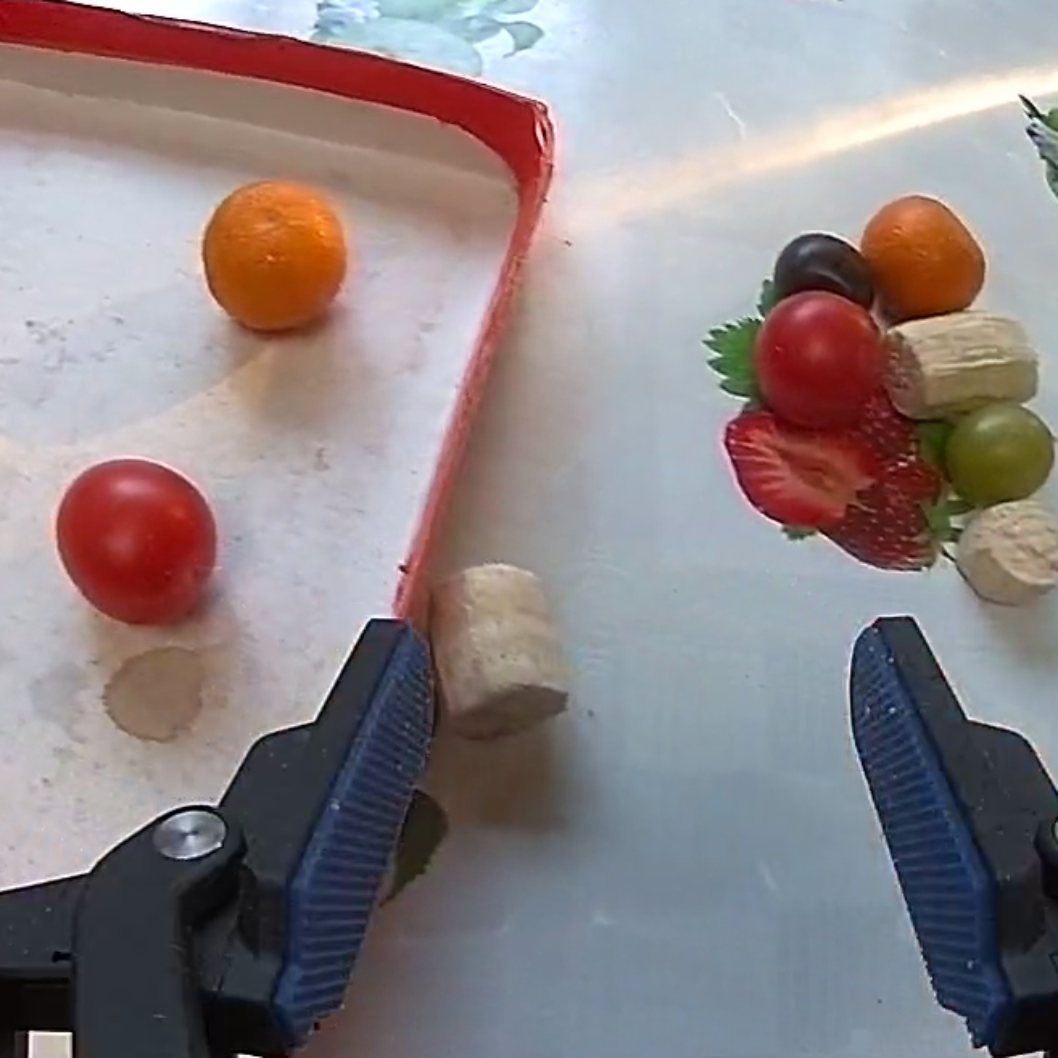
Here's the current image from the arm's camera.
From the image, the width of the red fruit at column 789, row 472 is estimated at 3.4cm.
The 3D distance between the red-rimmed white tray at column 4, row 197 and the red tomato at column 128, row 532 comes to 13.6cm.
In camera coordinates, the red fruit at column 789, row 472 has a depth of 23.9cm.
